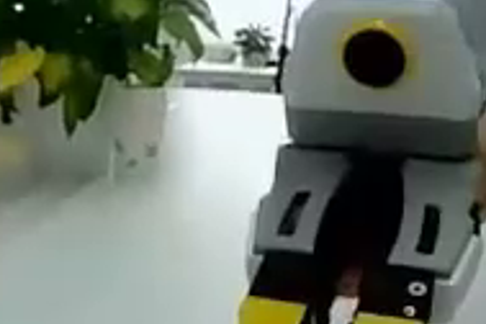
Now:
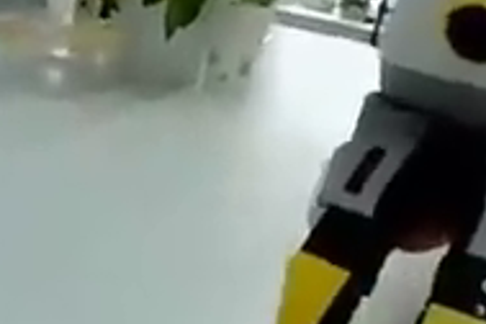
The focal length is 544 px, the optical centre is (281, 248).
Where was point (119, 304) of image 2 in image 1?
out of view
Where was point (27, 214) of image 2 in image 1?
out of view
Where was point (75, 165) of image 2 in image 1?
[2, 284]
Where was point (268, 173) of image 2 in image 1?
[189, 257]
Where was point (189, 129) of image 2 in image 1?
[106, 224]
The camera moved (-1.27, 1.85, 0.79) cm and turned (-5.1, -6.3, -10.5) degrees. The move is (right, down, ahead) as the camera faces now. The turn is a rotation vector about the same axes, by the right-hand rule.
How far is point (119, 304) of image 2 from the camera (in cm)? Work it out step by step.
Same point in image 1: out of view, so can't triangulate
Estimated depth: about 23.7 cm
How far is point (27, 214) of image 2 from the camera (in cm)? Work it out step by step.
Same point in image 1: out of view, so can't triangulate
Estimated depth: about 29.0 cm
